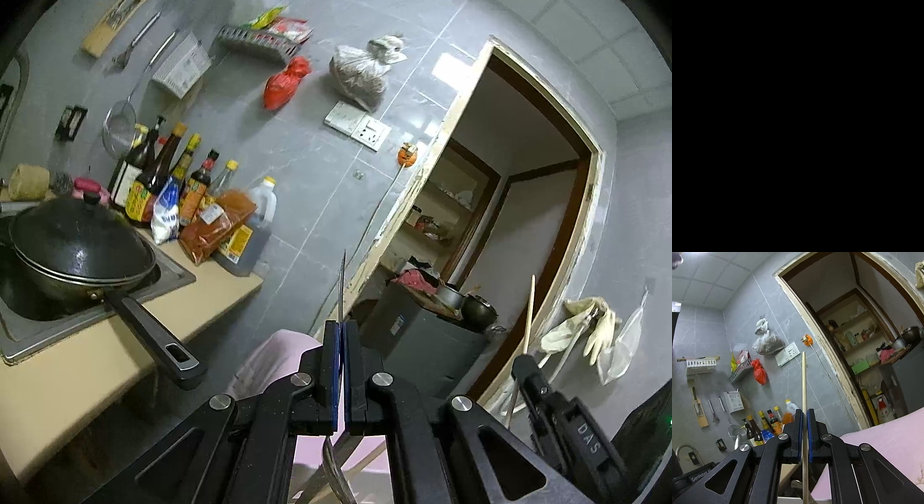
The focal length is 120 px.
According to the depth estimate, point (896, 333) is 123.2 centimetres from the camera.
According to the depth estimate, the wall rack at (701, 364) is 66.6 centimetres from the camera.
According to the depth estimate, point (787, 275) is 82.6 centimetres from the camera.
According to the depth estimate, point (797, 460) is 6.3 centimetres from the camera.
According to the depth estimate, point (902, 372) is 71.3 centimetres from the camera.
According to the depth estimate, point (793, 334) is 74.1 centimetres from the camera.
